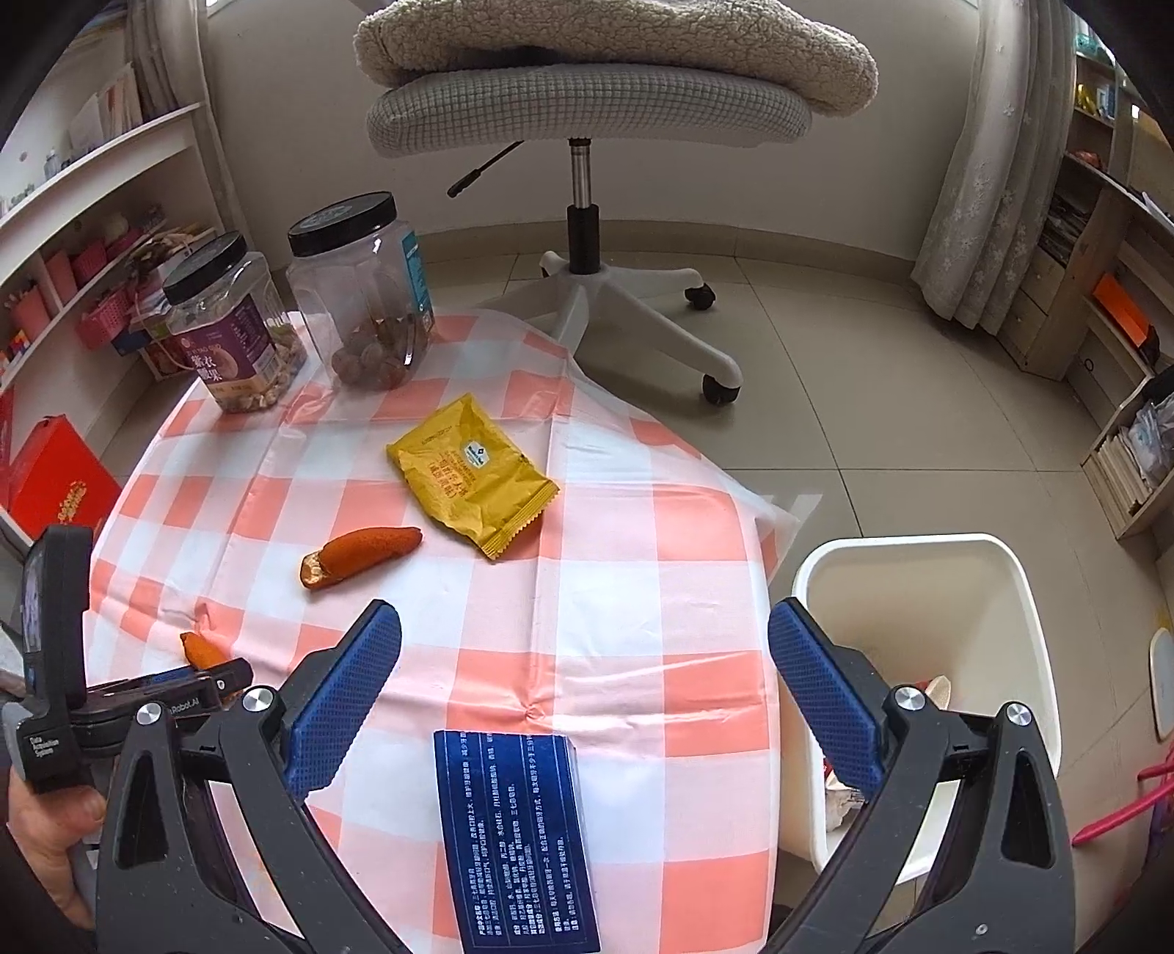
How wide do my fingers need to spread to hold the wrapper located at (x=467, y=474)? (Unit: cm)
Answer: 7.3 cm
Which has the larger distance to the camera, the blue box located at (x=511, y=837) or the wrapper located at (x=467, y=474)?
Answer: the wrapper
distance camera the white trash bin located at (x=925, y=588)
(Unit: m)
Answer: 0.270 m
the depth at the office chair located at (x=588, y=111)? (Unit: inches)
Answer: 11.4 in
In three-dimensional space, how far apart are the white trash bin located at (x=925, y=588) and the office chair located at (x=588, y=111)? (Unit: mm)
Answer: 474 mm
